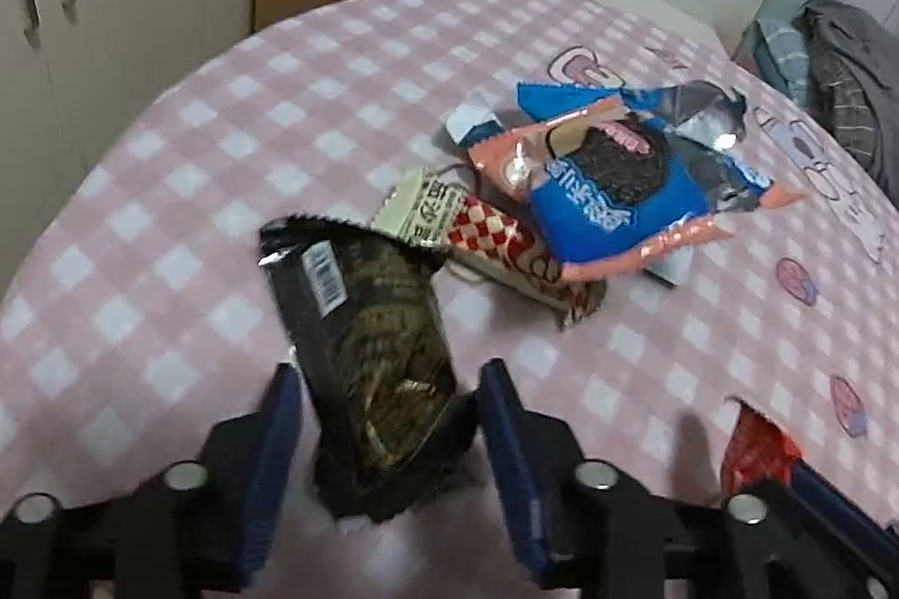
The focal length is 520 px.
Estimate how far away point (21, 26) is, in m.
0.46
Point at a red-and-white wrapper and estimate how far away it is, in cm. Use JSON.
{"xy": [432, 212], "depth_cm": 15.8}
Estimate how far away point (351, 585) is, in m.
0.10
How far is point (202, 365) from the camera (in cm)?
12.7
